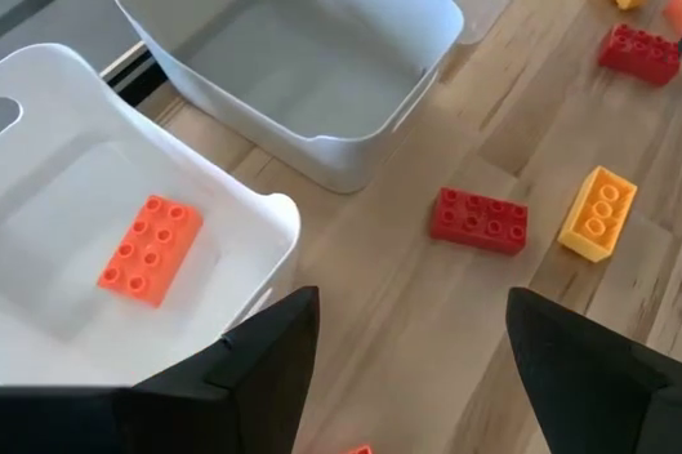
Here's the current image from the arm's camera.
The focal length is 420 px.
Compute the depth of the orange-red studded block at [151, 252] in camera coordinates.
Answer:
0.245 meters
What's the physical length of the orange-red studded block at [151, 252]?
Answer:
0.061 meters
